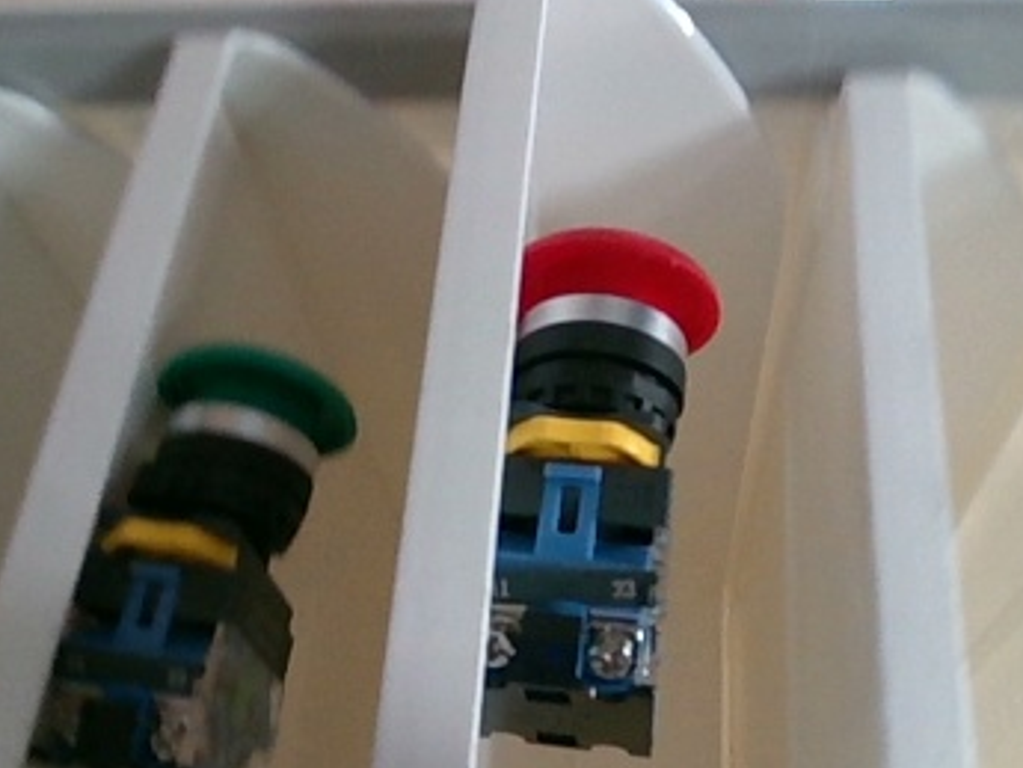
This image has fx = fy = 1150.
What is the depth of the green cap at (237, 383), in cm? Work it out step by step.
True span ≈ 3.4 cm
Endpoints: (169, 363), (353, 418)
Span in pixels = sqrt((353 - 169)^2 + (418 - 363)^2) = 192 px
Depth = focal length * true span / span in pixels = 1150 * 3.4 / 192 = 20.4 cm
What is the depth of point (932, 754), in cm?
15.7
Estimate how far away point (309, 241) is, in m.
0.259
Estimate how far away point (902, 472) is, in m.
0.179
